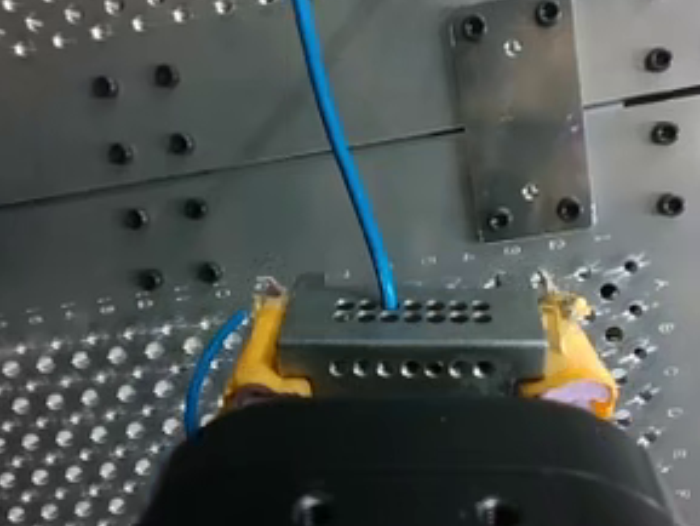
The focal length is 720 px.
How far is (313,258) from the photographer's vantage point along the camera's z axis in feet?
1.131

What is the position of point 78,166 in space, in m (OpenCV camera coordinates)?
(-0.129, -0.046, 0.361)

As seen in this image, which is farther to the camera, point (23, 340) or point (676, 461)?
point (23, 340)

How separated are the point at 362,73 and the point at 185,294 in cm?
13.6

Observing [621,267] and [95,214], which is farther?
[95,214]

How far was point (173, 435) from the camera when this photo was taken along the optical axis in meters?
0.378

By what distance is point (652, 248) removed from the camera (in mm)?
310

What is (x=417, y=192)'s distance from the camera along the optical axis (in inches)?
12.93

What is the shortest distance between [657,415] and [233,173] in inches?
8.91

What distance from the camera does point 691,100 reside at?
0.971 feet

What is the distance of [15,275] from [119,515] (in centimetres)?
13.5

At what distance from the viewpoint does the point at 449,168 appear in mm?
323

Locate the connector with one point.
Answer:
[408, 338]

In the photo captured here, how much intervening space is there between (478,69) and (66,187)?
20.4 centimetres

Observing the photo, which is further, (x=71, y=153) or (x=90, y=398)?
(x=90, y=398)

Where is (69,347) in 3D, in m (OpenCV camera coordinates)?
(-0.142, 0.043, 0.381)

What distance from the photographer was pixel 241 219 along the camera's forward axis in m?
0.349

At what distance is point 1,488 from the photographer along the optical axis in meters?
0.406
